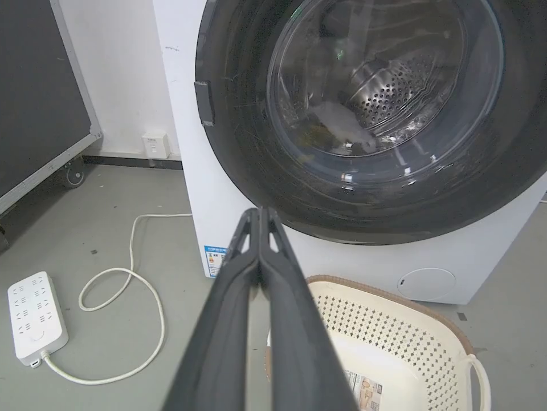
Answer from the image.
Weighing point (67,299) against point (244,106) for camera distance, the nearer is point (244,106).
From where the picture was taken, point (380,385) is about 528 mm away.
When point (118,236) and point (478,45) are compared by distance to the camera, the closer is point (478,45).
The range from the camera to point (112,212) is 960 mm.
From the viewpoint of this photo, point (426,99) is 418 mm away.
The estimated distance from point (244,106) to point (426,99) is 274 mm.
